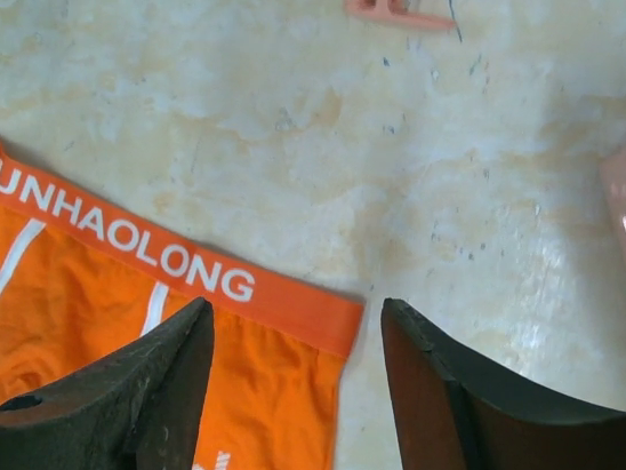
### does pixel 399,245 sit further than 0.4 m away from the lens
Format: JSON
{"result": false}

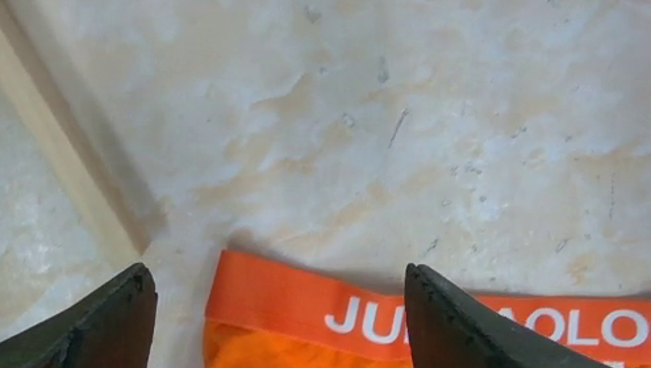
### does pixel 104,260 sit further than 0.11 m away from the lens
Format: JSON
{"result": true}

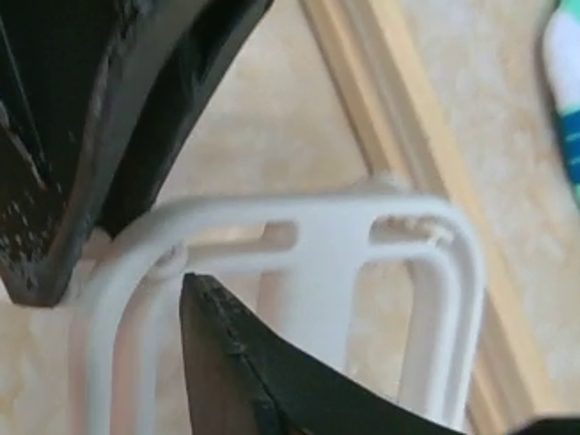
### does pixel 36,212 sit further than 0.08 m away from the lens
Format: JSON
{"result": true}

